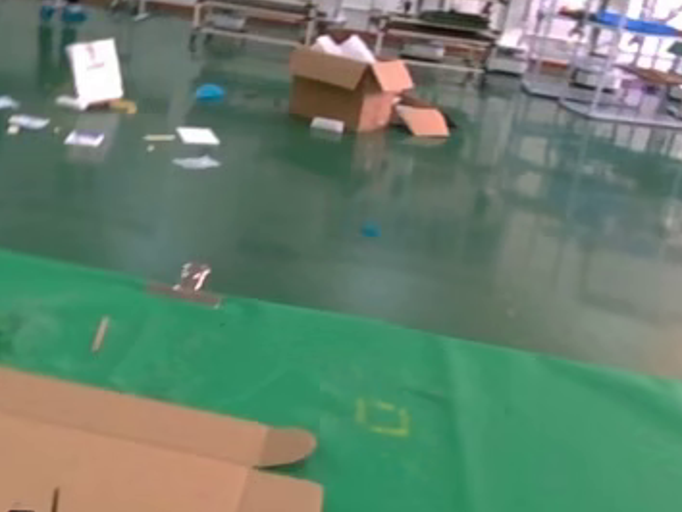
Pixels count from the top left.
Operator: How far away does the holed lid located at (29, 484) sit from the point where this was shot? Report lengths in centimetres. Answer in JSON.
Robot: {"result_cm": 42.0}
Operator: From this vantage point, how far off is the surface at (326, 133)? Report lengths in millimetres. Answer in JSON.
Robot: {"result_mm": 4349}
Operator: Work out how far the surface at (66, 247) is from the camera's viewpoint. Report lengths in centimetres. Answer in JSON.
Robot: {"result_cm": 244.4}
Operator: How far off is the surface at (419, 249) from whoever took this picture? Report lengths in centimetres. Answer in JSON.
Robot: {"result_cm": 297.0}
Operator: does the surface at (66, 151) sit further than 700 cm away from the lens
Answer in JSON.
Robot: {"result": false}
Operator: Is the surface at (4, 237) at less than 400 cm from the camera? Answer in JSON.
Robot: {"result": true}
